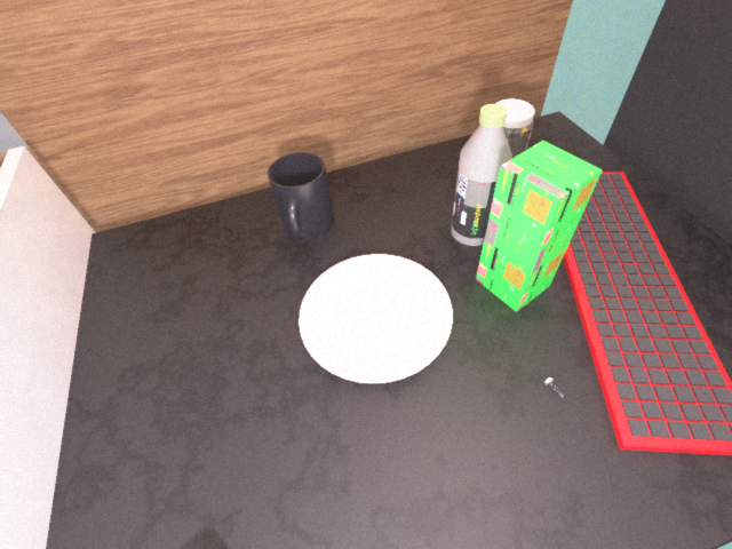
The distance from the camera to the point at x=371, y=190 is 0.70 metres.
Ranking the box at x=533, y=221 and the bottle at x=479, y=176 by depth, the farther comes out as the bottle.
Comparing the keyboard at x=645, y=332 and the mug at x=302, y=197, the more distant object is the mug.
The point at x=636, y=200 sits 0.62 metres from the camera.
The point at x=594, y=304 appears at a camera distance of 0.50 metres.
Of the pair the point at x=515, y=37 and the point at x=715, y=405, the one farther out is the point at x=515, y=37.
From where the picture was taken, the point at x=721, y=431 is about 0.40 metres away.
